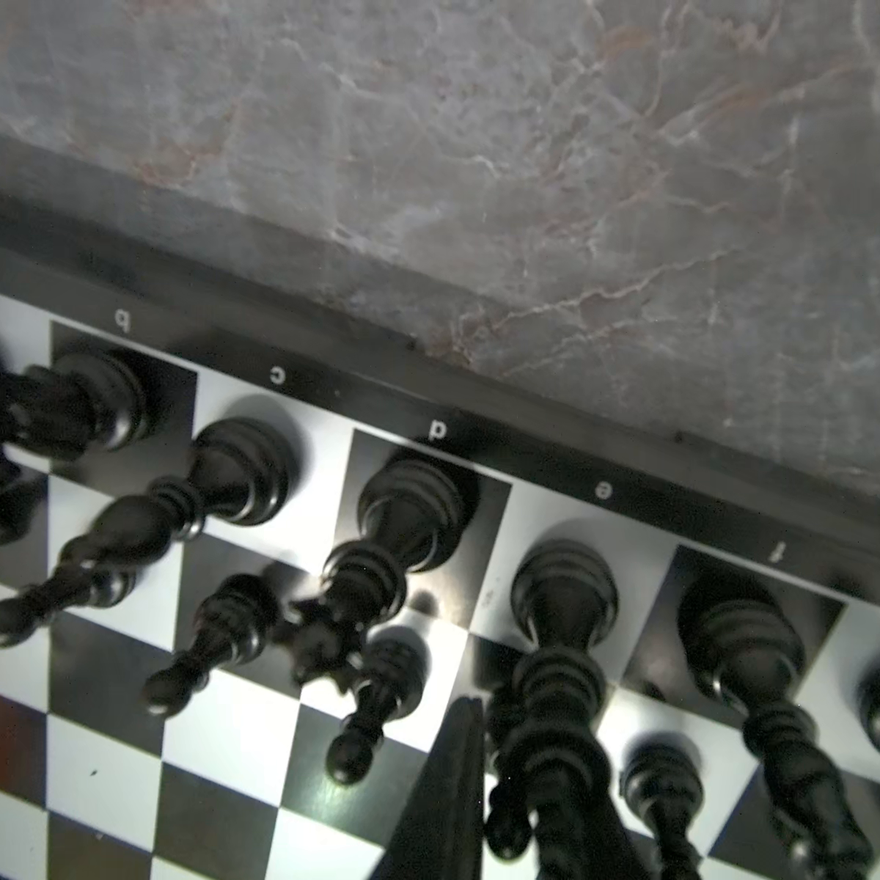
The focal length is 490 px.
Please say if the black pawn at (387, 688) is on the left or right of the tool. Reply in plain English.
The black pawn at (387, 688) lies to the gripper's left.

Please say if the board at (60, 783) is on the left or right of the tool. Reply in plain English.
The board lies to the gripper's left.

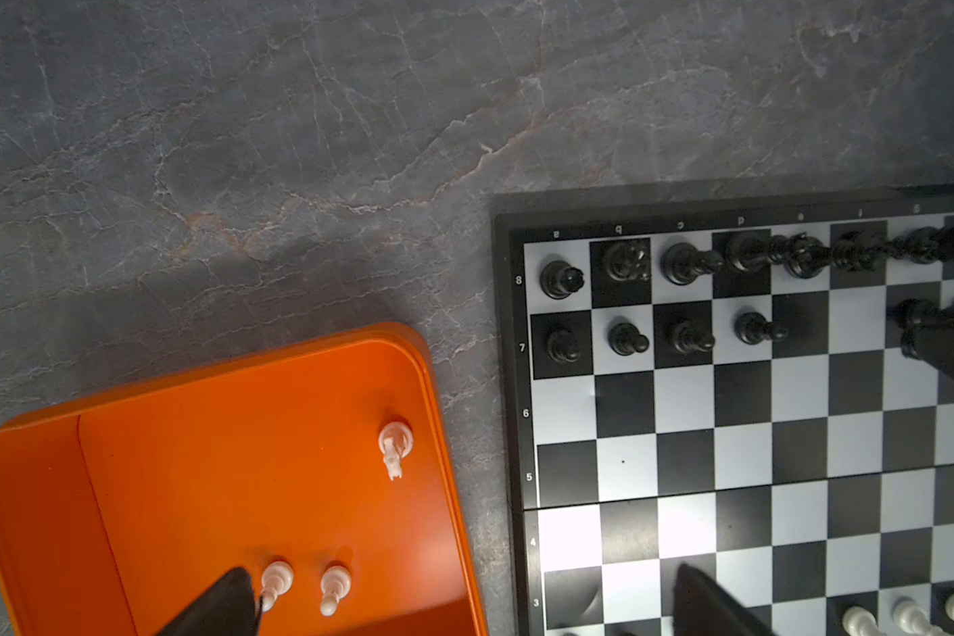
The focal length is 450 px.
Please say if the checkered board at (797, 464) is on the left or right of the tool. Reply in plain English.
The checkered board lies to the gripper's right.

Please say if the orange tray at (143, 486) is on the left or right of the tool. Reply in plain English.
The orange tray lies to the gripper's left.

